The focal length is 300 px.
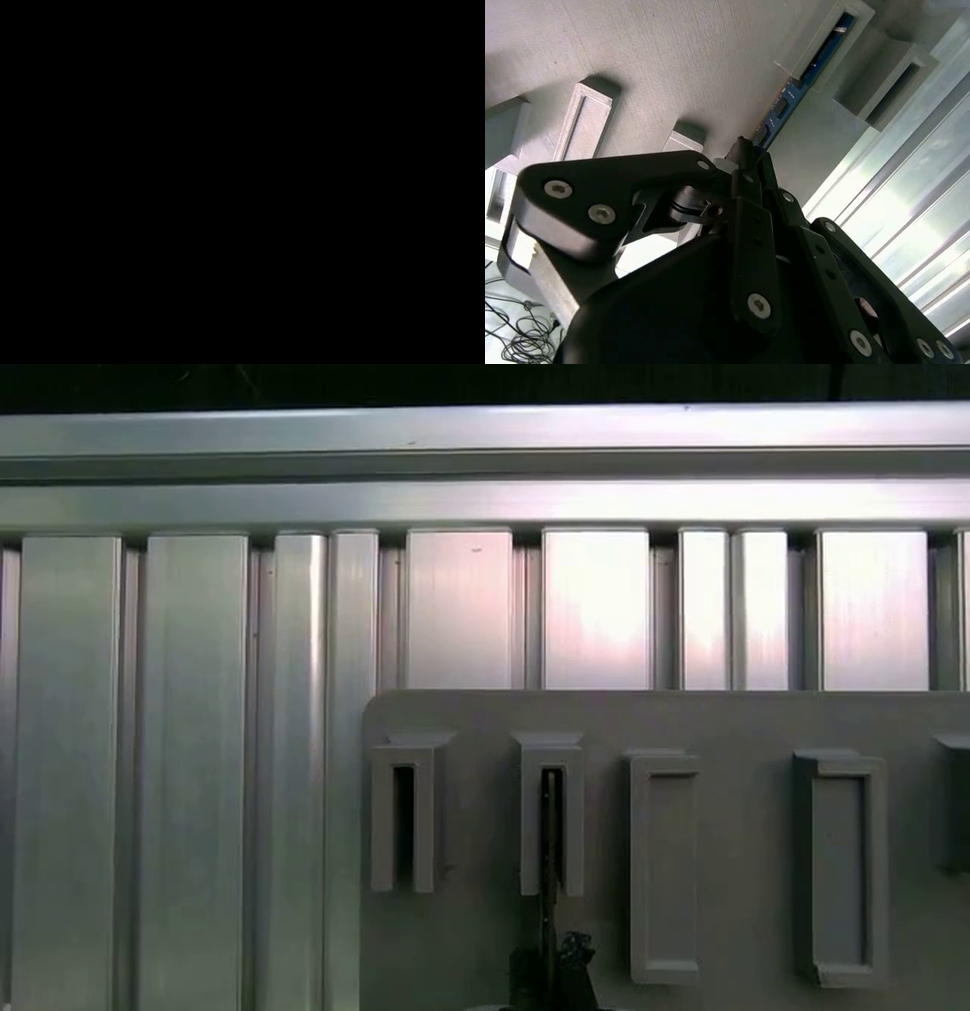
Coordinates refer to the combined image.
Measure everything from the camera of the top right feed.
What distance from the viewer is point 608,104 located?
0.455ft

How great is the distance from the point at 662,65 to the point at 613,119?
0.037 m

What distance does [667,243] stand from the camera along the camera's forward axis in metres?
0.202

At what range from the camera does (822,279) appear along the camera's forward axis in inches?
3.23

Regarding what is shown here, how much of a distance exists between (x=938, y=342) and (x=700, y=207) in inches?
3.29

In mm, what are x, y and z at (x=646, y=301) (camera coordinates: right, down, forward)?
(-17, 25, 62)

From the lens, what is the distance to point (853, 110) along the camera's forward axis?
0.135m

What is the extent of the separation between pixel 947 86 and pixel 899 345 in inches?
5.35

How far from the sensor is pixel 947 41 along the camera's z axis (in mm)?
143

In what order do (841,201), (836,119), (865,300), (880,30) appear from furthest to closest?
(841,201), (836,119), (880,30), (865,300)

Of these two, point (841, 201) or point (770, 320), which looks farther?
point (841, 201)

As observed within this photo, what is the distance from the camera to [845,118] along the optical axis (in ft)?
0.507

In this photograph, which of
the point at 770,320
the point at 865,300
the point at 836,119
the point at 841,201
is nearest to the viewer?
the point at 770,320

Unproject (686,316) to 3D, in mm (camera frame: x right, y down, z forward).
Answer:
(-8, 29, 63)

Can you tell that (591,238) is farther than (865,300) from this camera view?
No

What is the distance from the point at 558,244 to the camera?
0.228ft

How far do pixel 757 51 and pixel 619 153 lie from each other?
0.289ft

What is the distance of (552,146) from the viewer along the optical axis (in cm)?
16.0

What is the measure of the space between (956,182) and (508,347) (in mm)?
1902

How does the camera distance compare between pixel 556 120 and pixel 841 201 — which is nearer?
pixel 556 120

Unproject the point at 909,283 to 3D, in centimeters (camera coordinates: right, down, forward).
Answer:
(13.9, 7.9, 22.5)

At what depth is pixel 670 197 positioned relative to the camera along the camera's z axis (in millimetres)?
111

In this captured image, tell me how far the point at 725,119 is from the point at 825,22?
0.206 feet
